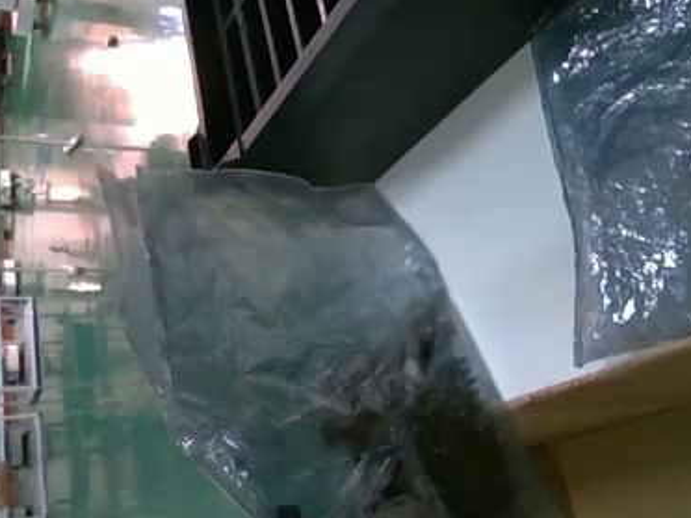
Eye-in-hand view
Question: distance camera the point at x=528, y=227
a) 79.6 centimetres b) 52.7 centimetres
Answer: b)

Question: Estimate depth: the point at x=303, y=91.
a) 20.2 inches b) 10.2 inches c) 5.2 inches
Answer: a)

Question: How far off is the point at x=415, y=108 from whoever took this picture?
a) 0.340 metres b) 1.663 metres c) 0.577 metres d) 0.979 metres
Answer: c)

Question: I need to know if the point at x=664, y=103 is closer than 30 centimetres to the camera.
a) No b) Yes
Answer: a)

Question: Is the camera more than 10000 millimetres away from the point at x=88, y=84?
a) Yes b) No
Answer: b)

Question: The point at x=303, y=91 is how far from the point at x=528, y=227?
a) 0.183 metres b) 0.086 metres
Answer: a)

